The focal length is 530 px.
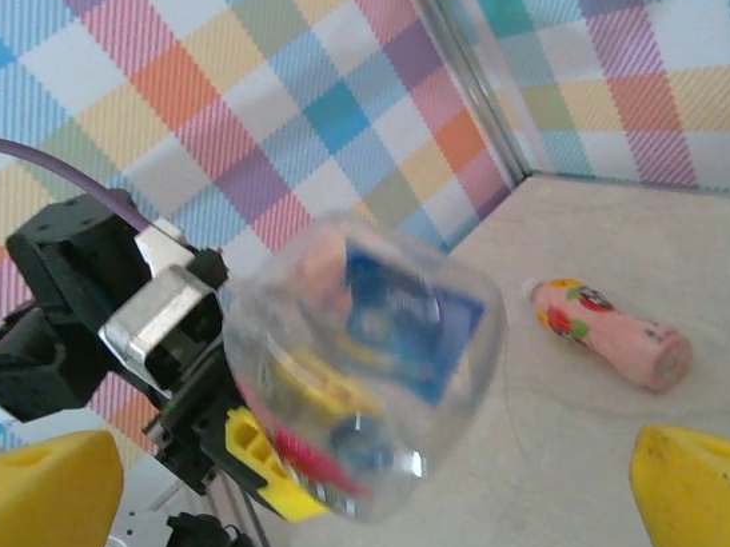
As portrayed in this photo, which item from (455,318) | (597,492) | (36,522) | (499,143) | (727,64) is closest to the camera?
(36,522)

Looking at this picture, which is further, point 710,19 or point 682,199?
point 682,199

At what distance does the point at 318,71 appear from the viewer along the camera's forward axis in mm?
800

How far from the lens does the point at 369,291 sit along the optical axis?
4.36 inches

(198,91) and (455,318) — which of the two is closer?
(455,318)

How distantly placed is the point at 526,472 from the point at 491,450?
0.165 feet

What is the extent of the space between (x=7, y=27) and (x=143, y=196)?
0.825ft

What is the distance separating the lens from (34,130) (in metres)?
0.657

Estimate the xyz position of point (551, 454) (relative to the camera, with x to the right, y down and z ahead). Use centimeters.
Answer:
(18.9, 18.3, 53.3)

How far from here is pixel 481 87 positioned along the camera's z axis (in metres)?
0.914

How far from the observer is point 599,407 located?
0.541 metres

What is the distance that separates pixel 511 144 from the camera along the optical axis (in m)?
0.969

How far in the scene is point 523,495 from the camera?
1.696 ft

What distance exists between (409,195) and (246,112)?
315 mm

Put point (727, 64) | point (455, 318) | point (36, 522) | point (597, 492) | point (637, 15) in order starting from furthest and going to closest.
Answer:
point (637, 15) → point (727, 64) → point (597, 492) → point (455, 318) → point (36, 522)

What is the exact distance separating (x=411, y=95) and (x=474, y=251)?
285mm

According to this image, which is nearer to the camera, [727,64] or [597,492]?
[597,492]

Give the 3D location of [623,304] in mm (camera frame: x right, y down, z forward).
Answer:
(307, 37, 619)

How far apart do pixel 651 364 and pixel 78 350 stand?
0.476 m

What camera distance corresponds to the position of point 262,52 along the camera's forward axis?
756 mm

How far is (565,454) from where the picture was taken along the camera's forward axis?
52.4 cm

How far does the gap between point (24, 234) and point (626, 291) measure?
0.615 meters

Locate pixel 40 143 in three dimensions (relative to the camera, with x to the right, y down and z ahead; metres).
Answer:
(-0.416, -0.167, 0.663)
